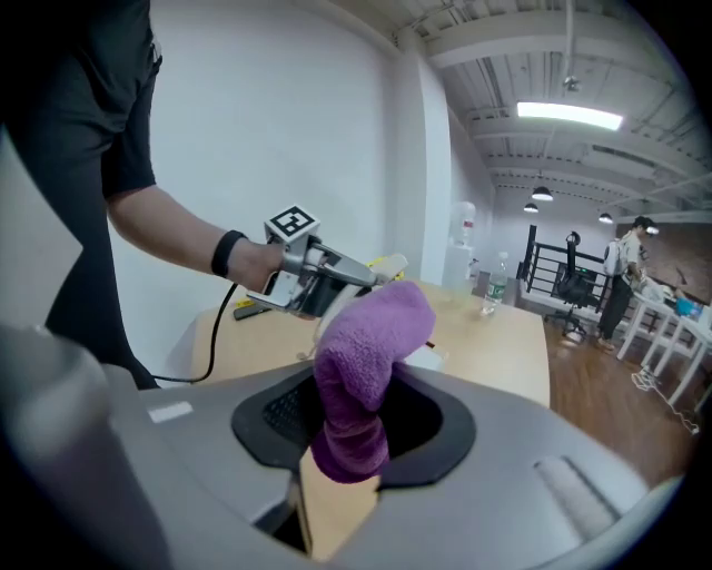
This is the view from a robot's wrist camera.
Work out how far the spot at pixel [364, 284] is from the camera's viewpoint. No need to be exact.
Answer:
24 centimetres, roughly.
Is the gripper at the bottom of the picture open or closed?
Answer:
Closed around an item
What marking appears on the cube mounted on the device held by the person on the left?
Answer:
It bears a black-and-white square marker pattern.
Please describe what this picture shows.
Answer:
A wide-angle view looks past a grey gripper holding a fuzzy item above a light wooden table, while a person in dark clothing operates another gripper device in a white-walled room.
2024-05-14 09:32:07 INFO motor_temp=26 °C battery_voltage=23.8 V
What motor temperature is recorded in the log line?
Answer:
26 °C
